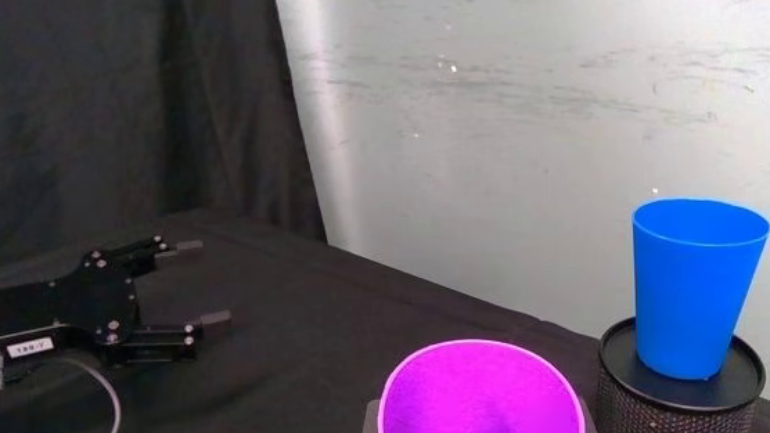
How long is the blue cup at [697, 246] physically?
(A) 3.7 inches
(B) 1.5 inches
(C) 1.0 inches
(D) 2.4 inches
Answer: A
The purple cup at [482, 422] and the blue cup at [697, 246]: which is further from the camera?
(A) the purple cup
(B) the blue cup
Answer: B
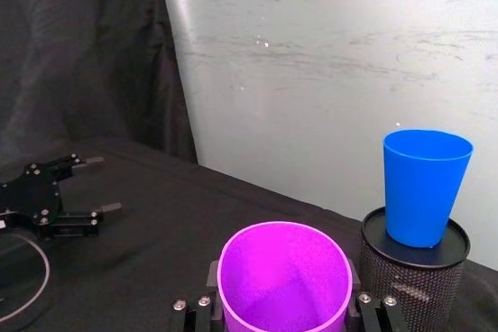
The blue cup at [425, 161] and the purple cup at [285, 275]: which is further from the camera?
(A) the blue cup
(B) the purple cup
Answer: A
